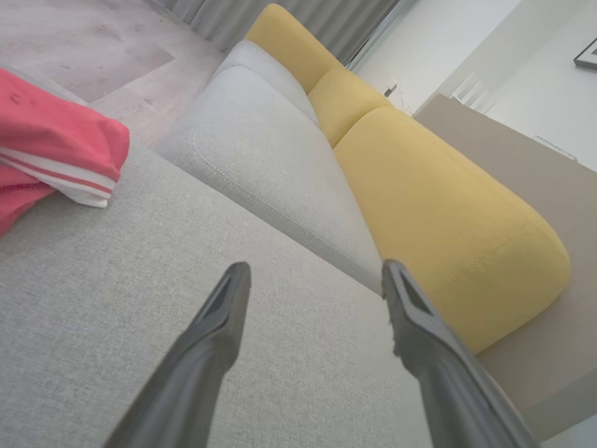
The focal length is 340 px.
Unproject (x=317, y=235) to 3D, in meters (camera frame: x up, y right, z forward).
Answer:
(-0.024, 0.039, 0.680)

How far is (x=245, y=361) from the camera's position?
0.256m

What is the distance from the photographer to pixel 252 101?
100.9cm

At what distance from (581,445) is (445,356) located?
1020mm

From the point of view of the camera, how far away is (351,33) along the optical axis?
3.430 m

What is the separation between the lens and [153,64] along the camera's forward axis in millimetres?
1812

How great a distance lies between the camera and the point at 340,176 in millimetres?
1121

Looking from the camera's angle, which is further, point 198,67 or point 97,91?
point 198,67

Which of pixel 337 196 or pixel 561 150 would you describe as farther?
pixel 561 150

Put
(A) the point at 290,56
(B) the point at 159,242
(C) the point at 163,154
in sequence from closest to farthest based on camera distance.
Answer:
(B) the point at 159,242
(C) the point at 163,154
(A) the point at 290,56

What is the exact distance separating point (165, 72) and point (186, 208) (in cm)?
177.7

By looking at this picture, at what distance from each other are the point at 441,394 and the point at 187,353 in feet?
0.174

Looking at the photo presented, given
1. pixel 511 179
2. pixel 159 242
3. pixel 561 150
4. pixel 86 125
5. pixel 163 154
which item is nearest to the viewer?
pixel 86 125

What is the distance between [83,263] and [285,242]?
27.3cm

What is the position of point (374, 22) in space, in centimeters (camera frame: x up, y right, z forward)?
(202.2, 76.5, 339.7)

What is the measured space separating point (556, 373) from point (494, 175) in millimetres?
714

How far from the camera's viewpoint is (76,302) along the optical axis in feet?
0.679

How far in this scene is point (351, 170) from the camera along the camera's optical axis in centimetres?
137.9

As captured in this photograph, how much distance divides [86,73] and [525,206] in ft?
4.818

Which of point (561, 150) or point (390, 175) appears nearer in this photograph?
point (390, 175)

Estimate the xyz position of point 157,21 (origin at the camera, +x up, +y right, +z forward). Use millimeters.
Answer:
(1485, -1031, 2526)

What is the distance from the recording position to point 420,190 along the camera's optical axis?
947 millimetres

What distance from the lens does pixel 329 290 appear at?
44.2 cm
